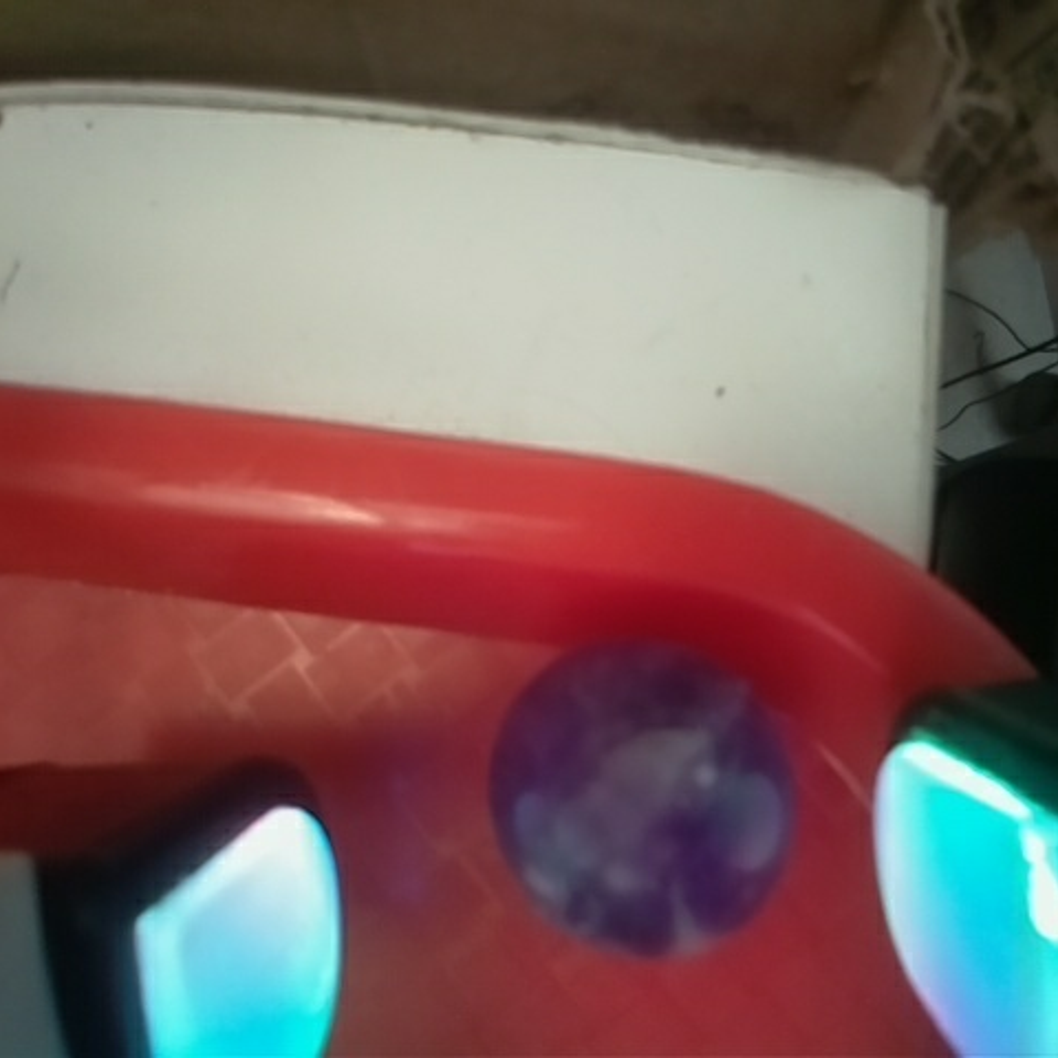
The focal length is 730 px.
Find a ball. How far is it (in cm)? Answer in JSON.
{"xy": [642, 799], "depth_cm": 5.7}
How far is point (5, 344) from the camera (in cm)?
8.2
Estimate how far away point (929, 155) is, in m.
0.088
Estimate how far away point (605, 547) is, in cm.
6.5
